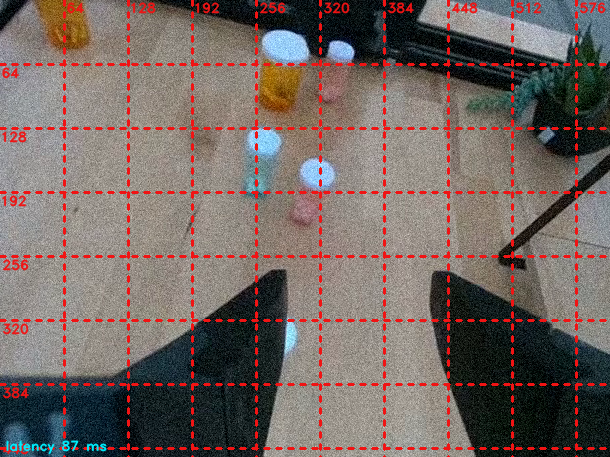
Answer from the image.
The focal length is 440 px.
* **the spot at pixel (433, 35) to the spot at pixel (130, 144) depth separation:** 7 inches
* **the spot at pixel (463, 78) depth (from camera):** 22 inches
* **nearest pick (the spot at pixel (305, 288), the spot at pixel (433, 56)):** the spot at pixel (305, 288)
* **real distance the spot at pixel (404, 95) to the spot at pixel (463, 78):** 4 inches
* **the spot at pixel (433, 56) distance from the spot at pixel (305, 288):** 14 inches
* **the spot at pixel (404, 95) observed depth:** 20 inches
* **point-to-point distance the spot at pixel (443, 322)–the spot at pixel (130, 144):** 14 inches
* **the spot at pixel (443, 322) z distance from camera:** 4 inches
